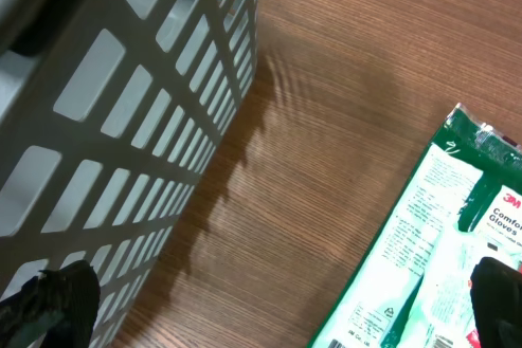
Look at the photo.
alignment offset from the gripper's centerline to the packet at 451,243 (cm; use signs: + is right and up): 12.9, -11.2
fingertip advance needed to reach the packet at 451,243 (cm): 14.9
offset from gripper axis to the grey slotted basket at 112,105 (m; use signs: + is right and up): -0.064, 0.036
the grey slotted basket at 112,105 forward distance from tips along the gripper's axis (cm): 4.7
